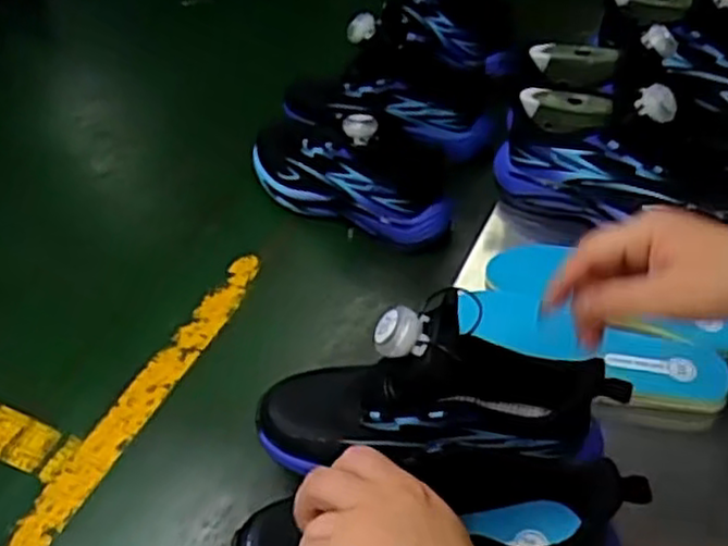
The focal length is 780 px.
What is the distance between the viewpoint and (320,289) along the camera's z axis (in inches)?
26.18

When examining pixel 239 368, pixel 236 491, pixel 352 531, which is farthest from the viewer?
pixel 239 368

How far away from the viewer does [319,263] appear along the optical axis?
68.7 centimetres

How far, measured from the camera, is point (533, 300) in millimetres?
595

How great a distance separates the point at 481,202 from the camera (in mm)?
683

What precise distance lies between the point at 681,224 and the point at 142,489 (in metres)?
0.384

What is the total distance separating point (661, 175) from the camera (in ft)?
2.010

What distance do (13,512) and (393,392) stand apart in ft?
0.913

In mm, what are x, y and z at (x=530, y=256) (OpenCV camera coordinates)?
(133, -14, 622)

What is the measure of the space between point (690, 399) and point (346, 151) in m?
0.325

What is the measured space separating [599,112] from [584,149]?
31 mm

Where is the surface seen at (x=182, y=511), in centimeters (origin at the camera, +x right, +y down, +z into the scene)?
(-12.1, 15.9, 51.9)

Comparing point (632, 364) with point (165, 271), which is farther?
point (165, 271)

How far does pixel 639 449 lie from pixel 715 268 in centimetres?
20.9

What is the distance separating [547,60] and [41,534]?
0.536m

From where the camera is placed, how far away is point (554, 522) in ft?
1.471

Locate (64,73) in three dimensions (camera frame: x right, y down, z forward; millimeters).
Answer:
(-392, -262, 1024)

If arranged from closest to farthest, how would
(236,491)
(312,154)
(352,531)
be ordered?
(352,531) < (236,491) < (312,154)

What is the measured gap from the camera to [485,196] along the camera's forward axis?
0.680 meters

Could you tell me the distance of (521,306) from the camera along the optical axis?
592 mm

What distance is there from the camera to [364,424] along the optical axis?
468 millimetres

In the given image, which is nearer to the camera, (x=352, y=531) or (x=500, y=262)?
(x=352, y=531)
